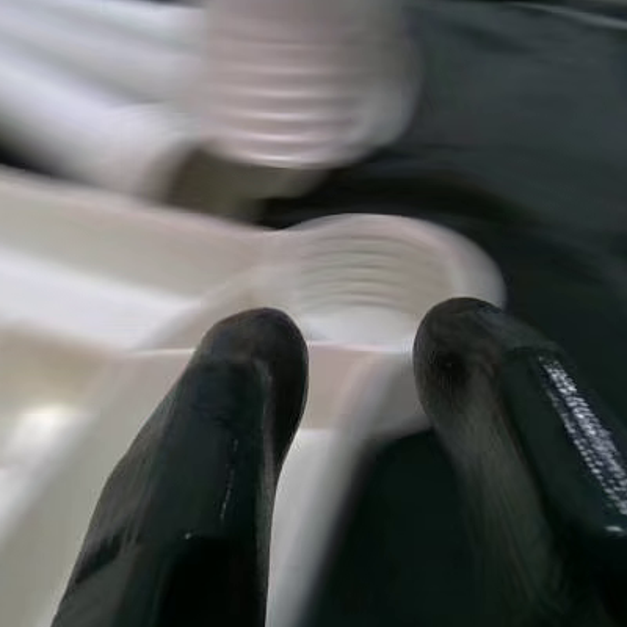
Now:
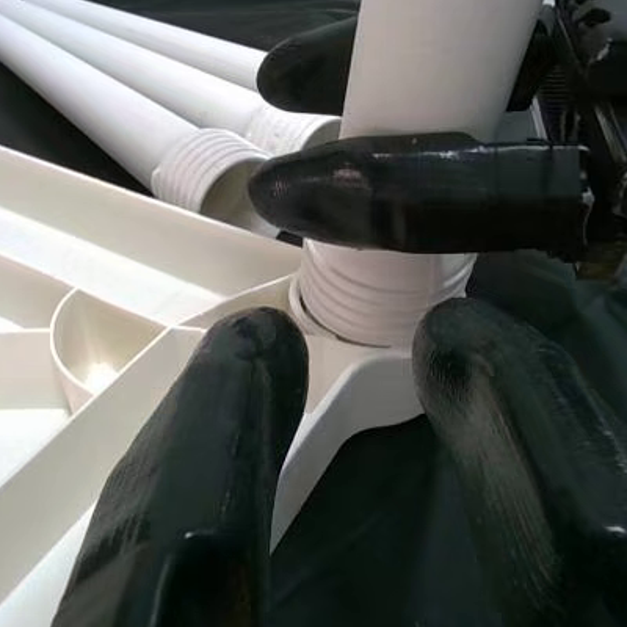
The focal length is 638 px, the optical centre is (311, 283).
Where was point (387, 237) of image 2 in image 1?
moved
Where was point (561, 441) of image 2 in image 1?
on the gripper
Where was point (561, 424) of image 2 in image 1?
on the gripper
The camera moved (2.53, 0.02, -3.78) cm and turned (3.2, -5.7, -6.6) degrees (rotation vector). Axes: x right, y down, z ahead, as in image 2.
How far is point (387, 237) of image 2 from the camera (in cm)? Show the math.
Same point in image 1: it moved, so can't triangulate
Depth ≈ 13.1 cm
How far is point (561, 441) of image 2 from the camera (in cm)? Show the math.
Same point in image 1: it moves with the camera, so can't triangulate
Depth ≈ 6.2 cm
